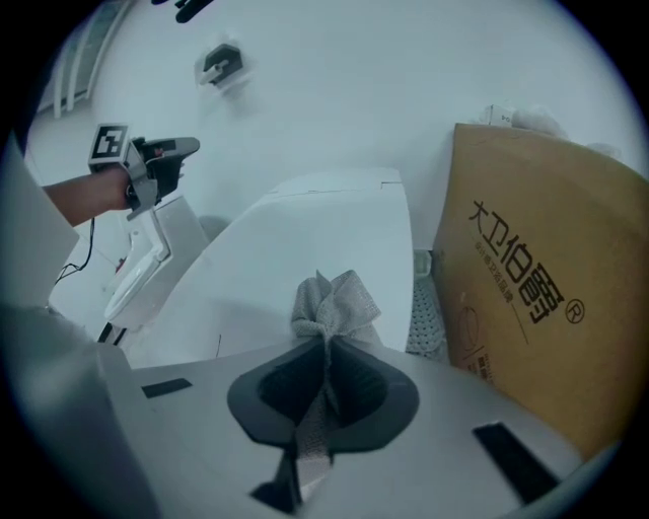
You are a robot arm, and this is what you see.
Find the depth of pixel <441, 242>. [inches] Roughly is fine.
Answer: Pixel <441, 242> sits about 23 in away.
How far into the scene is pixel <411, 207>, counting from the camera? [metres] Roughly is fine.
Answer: 0.60 m from the camera.
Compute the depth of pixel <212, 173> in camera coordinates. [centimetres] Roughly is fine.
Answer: About 70 cm from the camera.
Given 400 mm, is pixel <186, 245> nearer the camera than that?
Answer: No
